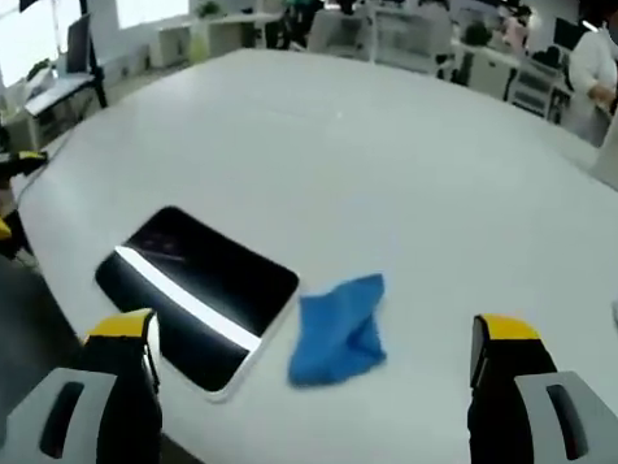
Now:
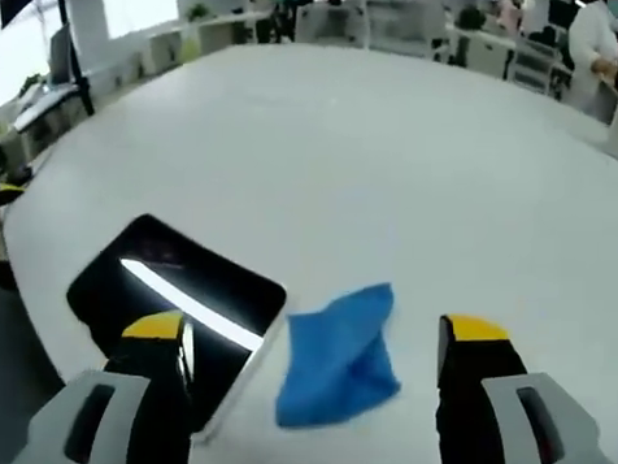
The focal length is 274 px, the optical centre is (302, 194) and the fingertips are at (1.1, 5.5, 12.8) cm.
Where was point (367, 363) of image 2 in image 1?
[360, 336]
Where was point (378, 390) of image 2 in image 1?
[368, 358]
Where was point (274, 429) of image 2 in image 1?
[286, 387]
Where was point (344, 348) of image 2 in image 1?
[345, 324]
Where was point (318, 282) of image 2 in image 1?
[324, 271]
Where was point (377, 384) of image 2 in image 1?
[367, 353]
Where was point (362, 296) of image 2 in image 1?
[361, 283]
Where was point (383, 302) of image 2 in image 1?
[376, 288]
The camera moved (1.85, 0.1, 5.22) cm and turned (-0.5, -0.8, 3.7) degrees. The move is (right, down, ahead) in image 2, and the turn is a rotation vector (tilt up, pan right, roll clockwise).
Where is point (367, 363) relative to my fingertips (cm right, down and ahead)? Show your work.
Same point in image 1: (360, 336)
Lens distortion: too large to triangulate
Estimated depth ≈ 16.5 cm
Right of the camera ≈ 4.7 cm
Down from the camera ≈ 12.1 cm
From the fingertips = (right, down, depth) - fingertips = (4.7, 12.1, 16.5) - (1.1, 5.5, 12.8) = (3.6, 6.6, 3.7) cm
Between the fingers? no
